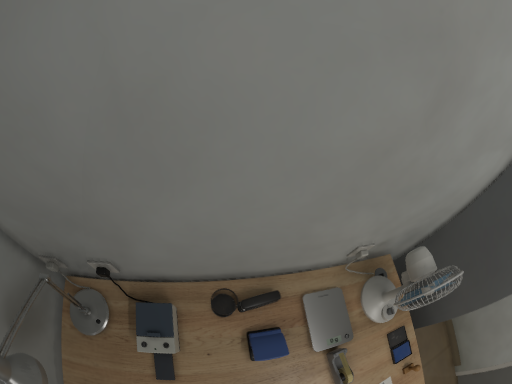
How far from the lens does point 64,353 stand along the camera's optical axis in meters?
0.405

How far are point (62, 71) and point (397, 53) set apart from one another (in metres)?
0.351

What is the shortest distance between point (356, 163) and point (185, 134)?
0.257 m

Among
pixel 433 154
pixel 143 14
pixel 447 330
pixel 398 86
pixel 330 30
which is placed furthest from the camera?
pixel 447 330

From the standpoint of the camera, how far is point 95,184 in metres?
0.271

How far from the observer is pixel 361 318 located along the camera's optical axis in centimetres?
69.7

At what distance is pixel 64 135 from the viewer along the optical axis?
19.3 centimetres

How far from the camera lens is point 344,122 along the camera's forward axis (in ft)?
0.838

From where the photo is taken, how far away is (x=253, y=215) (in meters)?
0.406

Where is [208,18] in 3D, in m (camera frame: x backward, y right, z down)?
(-0.140, -0.039, -0.143)

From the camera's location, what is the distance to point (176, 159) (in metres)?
0.265

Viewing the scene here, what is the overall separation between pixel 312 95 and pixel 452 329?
2.550 m

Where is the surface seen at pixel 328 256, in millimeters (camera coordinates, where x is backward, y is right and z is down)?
(-724, 253, 225)

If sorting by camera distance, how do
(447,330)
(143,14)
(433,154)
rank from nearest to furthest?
(143,14) < (433,154) < (447,330)

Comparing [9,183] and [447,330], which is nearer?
[9,183]

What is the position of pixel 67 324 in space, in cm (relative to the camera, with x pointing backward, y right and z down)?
(-47.3, -65.9, 46.3)

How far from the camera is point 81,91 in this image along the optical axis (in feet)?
0.526

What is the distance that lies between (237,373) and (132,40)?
0.803 m

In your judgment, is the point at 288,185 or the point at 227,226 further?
the point at 227,226

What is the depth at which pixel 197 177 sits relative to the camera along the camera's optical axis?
11.78 inches

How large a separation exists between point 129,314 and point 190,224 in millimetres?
486

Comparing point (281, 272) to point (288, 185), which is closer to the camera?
point (288, 185)

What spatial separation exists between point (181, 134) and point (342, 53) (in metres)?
0.194
